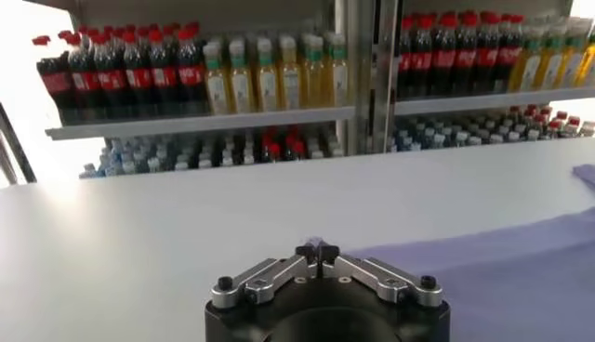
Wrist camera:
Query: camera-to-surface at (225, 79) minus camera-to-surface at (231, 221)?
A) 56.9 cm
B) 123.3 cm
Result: A) 56.9 cm
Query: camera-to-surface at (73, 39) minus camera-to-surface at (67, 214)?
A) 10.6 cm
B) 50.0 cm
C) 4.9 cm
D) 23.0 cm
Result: B) 50.0 cm
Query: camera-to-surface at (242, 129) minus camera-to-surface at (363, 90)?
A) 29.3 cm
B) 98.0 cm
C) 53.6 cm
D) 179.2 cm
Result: A) 29.3 cm
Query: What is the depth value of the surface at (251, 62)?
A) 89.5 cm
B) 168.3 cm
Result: A) 89.5 cm
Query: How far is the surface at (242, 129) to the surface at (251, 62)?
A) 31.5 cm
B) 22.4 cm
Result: A) 31.5 cm
